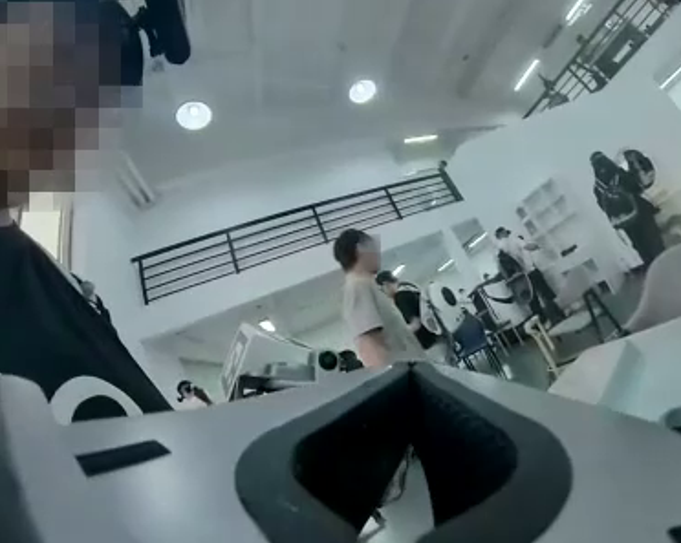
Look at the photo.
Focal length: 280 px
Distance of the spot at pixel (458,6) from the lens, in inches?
~123.1 inches
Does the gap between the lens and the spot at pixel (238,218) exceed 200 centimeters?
yep
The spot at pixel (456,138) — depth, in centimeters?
~545.3 centimeters
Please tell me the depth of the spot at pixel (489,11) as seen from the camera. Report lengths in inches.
~125.0 inches
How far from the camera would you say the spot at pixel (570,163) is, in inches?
~108.2 inches
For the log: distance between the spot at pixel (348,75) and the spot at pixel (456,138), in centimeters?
~297.4 centimeters
